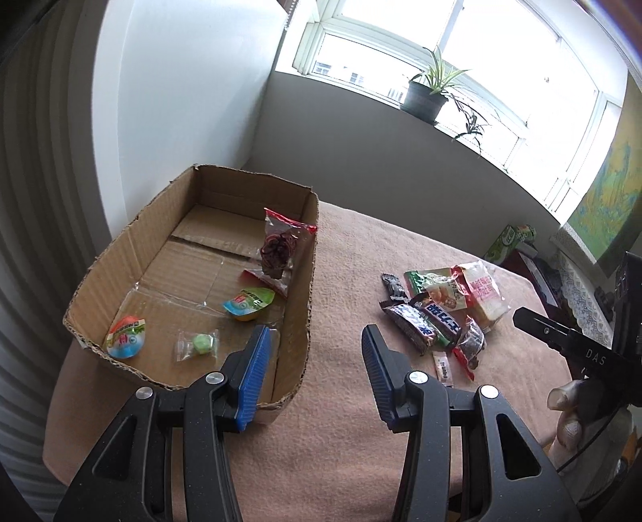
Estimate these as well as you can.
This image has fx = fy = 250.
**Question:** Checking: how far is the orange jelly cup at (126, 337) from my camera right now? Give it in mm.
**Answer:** 140

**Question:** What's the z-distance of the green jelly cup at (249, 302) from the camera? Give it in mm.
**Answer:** 203

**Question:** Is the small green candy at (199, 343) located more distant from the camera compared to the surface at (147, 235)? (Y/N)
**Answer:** N.

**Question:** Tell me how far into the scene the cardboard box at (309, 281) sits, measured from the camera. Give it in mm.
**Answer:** 195

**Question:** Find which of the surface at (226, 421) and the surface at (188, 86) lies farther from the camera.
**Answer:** surface at (188, 86)

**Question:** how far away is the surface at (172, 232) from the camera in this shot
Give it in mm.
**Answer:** 258

